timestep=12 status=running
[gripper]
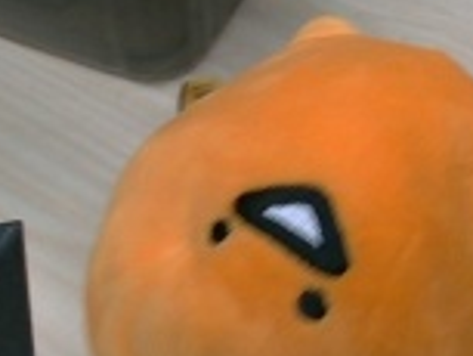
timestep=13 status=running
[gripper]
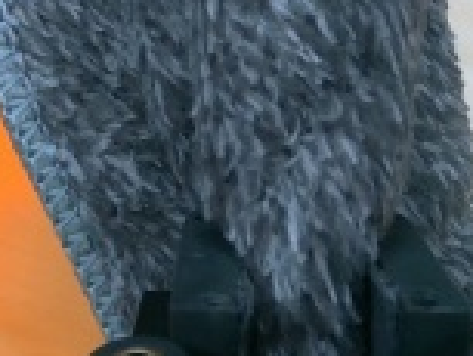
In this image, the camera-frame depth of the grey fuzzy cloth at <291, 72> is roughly 0.083 meters.
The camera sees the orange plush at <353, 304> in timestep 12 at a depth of 0.129 meters.
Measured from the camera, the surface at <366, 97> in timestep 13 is 0.084 meters away.
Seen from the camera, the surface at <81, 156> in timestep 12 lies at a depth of 0.278 meters.
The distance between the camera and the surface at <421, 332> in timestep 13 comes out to 0.073 meters.
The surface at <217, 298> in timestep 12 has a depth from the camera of 0.134 meters.
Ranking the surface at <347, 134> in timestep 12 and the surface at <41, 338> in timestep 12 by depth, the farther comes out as the surface at <41, 338> in timestep 12.
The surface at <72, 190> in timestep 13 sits 0.096 meters from the camera.
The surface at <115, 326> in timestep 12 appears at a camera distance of 0.147 meters.
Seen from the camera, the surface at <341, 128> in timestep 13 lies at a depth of 0.083 meters.
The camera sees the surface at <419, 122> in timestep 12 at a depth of 0.141 meters.
